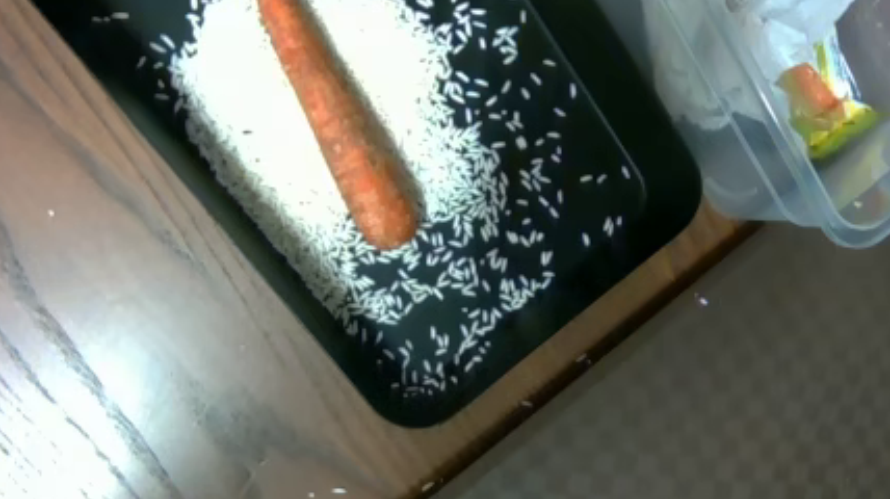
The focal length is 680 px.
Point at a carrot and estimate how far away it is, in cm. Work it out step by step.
Location: (373, 181)
Opposite edges: (306, 116), (354, 90)
Span in pixels = √((354 - 306)² + (116 - 90)²) = 55 px
Actual span ≈ 2.3 cm
Depth = focal length · actual span / span in pixels = 680 · 2.3 / 55 = 28.4 cm
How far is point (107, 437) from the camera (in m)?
0.304
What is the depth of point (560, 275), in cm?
34.5
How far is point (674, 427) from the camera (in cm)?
37.3
